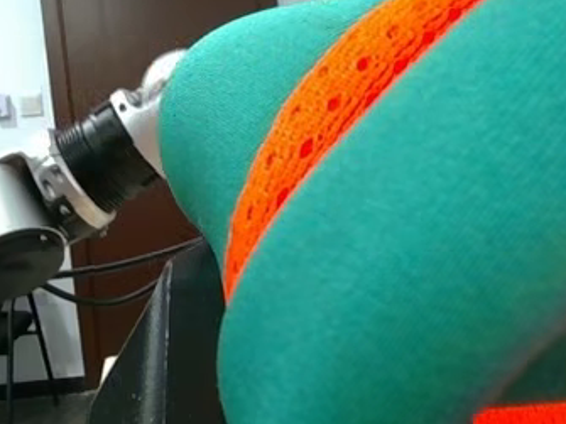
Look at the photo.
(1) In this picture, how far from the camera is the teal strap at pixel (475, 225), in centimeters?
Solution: Approx. 5.0 centimeters
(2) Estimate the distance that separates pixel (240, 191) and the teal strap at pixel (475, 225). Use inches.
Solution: Approx. 1.2 inches
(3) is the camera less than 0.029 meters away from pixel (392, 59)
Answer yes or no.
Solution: No
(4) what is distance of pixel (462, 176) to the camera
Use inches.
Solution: Approx. 2.0 inches
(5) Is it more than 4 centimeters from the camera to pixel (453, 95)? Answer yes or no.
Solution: Yes
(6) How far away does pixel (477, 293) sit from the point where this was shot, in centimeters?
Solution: Approx. 5.0 centimeters
